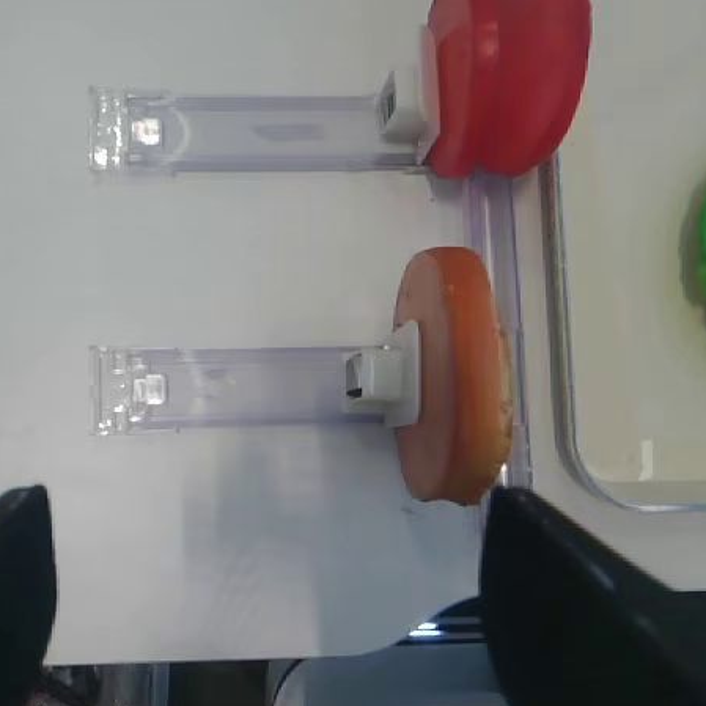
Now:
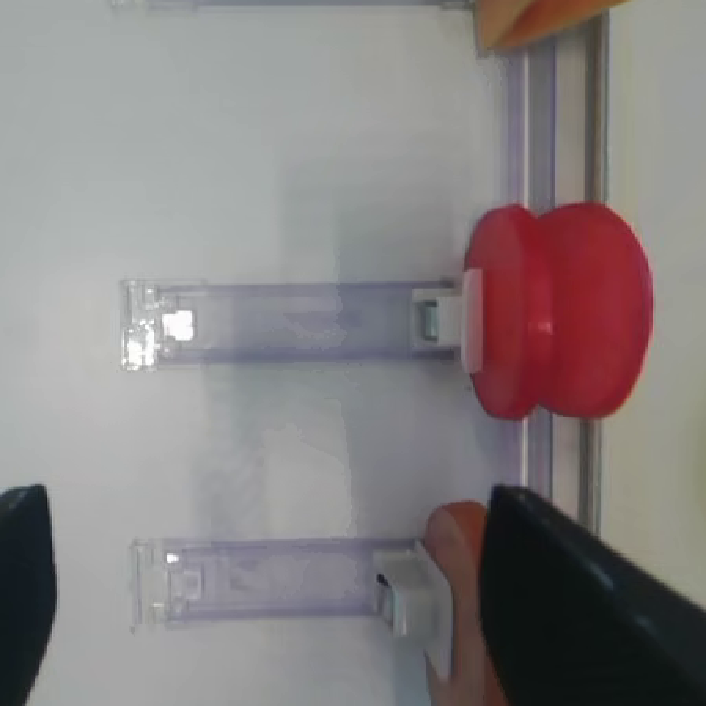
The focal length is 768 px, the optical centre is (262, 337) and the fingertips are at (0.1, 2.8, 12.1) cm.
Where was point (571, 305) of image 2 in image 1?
[516, 35]
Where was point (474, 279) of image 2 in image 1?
[427, 38]
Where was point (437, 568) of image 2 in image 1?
[406, 322]
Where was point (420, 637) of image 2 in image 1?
[388, 402]
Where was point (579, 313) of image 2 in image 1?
[523, 39]
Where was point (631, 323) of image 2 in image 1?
[571, 28]
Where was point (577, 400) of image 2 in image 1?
[527, 130]
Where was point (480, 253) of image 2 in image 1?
[432, 24]
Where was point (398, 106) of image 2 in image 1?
out of view
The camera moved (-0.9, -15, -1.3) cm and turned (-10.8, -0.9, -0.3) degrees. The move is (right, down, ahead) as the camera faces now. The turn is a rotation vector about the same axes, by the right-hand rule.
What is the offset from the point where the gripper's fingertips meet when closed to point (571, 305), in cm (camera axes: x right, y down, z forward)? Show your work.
Match in image 1: (516, 35)
Lens distortion: small
With the camera's turn undone = (516, 35) rotated by (10.8, 0.9, 0.3) degrees = (558, -149)
Disparity in y = -149 - 305 = -454 px
Pixels from centre = -149 - 337 = -486 px
Depth = (focal length * move down - pixels from centre * move ahead) / disparity = (768 * (-15) - (-486) * (-1.3)) / (-454) = (-11520 - 631.8) / (-454) = -12151.8 / (-454) = 26.8 cm
Right of the camera = (x - centre x) * depth / focal length = (571 - 262) * 26.8 / 768 = 10.8 cm
Down from the camera = (y - centre y) * depth / focal length = (305 - 337) * 26.8 / 768 = -1.1 cm
From the fingertips = (right, down, depth) - fingertips = (10.8, -1.1, 26.8) - (0.1, 2.8, 12.1) = (10.7, -3.9, 14.7) cm
Would the fingertips close on that exact spot? no
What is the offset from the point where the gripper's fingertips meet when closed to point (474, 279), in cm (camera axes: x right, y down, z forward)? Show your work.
Match in image 1: (427, 38)
Lens distortion: small
With the camera's turn undone = (427, 38) rotated by (10.8, 0.9, 0.3) degrees = (459, -145)
Disparity in y = -145 - 279 = -424 px
Pixels from centre = -145 - 337 = -482 px
Depth = (focal length * move down - pixels from centre * move ahead) / disparity = (768 * (-15) - (-482) * (-1.3)) / (-424) = (-11520 - 626.6) / (-424) = -12146.6 / (-424) = 28.6 cm
Right of the camera = (x - centre x) * depth / focal length = (474 - 262) * 28.6 / 768 = 7.9 cm
Down from the camera = (y - centre y) * depth / focal length = (279 - 337) * 28.6 / 768 = -2.2 cm
From the fingertips = (right, down, depth) - fingertips = (7.9, -2.2, 28.6) - (0.1, 2.8, 12.1) = (7.8, -5.0, 16.5) cm
Would the fingertips close on that exact spot? no
